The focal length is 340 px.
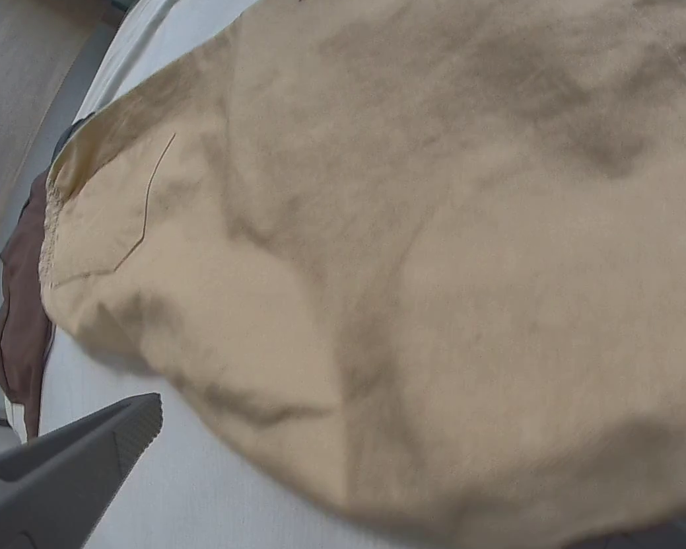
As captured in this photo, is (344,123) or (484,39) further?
(344,123)

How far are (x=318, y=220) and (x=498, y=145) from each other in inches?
2.77

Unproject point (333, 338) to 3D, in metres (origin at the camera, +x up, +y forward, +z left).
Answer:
(-0.021, 0.113, 0.003)

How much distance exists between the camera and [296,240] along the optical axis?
0.135m

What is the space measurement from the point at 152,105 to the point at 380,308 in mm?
253

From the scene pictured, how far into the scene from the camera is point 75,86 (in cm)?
80.7

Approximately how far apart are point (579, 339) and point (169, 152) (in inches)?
9.44

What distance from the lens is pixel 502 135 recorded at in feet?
0.313

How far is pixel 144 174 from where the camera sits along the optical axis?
215mm

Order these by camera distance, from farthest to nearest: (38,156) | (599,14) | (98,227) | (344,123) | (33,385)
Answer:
(38,156), (33,385), (98,227), (344,123), (599,14)

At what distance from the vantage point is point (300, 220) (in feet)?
0.448

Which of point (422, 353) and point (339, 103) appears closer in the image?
point (422, 353)

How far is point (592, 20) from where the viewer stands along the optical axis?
7.9cm

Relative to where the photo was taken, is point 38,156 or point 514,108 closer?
point 514,108

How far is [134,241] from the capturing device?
0.627 ft

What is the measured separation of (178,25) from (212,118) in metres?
0.323

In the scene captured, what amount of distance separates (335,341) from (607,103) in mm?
110

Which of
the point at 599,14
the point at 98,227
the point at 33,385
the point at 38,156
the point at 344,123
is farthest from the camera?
the point at 38,156

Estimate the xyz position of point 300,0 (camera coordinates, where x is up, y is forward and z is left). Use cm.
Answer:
(15.6, 15.8, 2.2)

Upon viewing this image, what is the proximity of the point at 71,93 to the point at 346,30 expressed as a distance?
1177 millimetres

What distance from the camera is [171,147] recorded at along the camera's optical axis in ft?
0.674

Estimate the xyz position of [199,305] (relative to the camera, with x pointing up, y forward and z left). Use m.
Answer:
(-0.015, 0.142, 0.062)

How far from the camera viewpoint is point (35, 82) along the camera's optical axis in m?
0.701
